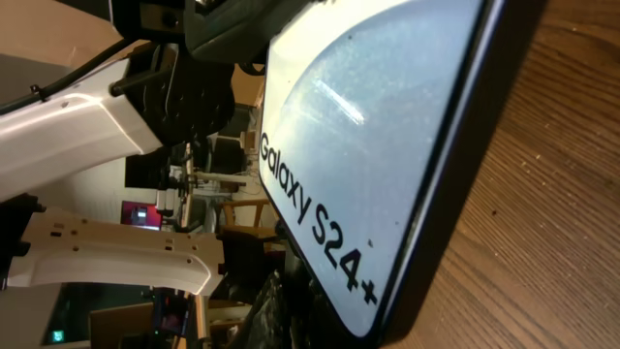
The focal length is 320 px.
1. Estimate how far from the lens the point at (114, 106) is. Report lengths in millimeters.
208 mm.
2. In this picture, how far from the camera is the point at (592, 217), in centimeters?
19.6 cm.
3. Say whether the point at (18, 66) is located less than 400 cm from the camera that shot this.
Yes.
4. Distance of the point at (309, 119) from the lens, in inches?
2.8 in.
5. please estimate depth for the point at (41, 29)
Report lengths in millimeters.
678 mm.
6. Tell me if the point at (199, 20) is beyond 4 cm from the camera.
Yes.
